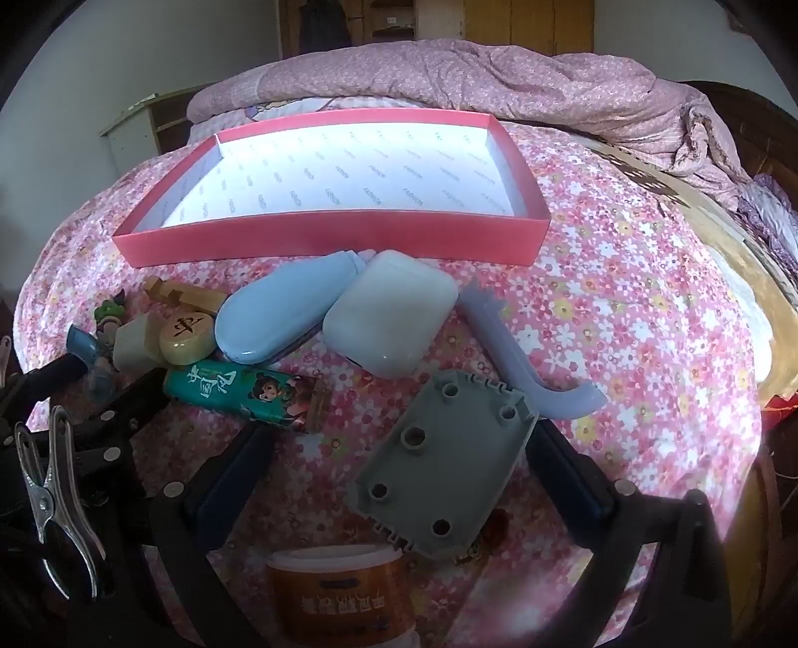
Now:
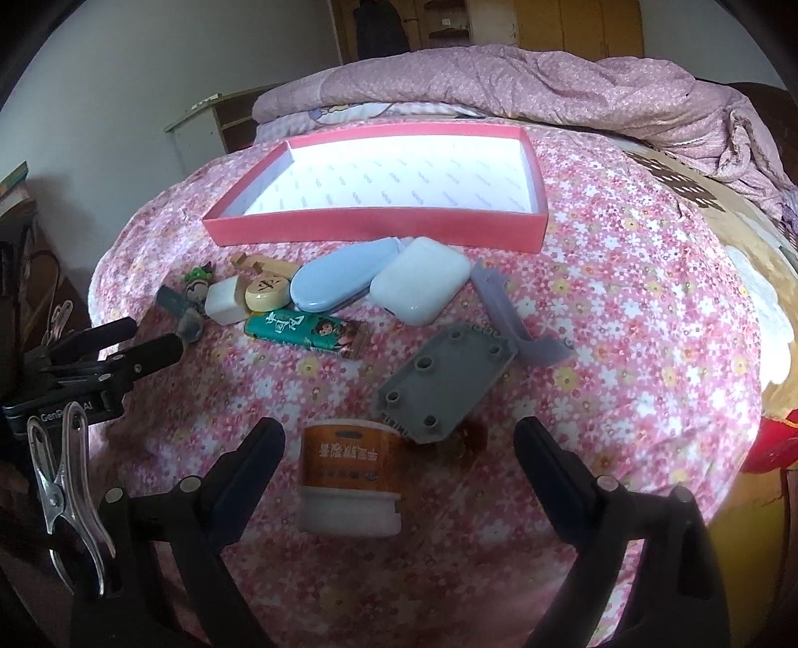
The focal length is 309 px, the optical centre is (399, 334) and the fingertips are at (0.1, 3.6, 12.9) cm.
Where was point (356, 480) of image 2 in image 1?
[365, 636]
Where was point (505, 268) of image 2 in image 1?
[495, 288]
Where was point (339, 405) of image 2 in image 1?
[302, 498]
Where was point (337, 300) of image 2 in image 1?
[279, 345]
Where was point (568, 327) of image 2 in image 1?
[579, 361]
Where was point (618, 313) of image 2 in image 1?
[628, 337]
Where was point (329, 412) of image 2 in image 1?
[290, 508]
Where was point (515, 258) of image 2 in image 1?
[505, 273]
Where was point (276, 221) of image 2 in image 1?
[197, 234]
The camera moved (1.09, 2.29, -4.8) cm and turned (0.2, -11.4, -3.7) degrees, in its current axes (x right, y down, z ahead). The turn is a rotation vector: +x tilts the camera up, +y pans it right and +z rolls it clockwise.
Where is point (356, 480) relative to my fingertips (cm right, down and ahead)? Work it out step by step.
In image 1: (365, 636)
Lens distortion: too large to triangulate
Depth by eye: about 9.6 cm
Right of the camera: about -1.4 cm
Down from the camera: about 5.0 cm
From the fingertips = (right, down, depth) - fingertips = (-1.4, 5.0, 9.6) - (0.1, 3.6, 12.9) = (-1.5, 1.4, -3.3) cm
Between the fingers? maybe
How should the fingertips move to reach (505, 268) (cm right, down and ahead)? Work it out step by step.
In image 1: (495, 288)
Lens distortion: small
Corrected for the turn = (495, 288) rotated by (-0.2, 11.4, 3.7) degrees = (571, 294)
Disparity in x = 571 - 505 = 66 px
Pixels from centre = 571 - 399 = 172 px
Depth = (focal length * move right - pixels from centre * move ahead) / disparity = (309 * 1.09 - 172 * (-4.8)) / 66 = (336.81 - (-825.6)) / 66 = 1162.41 / 66 = 17.6 cm
Right of the camera: about 6.4 cm
Down from the camera: about -4.0 cm
From the fingertips = (right, down, depth) - fingertips = (6.4, -4.0, 17.6) - (0.1, 3.6, 12.9) = (6.3, -7.6, 4.7) cm
Between the fingers? no
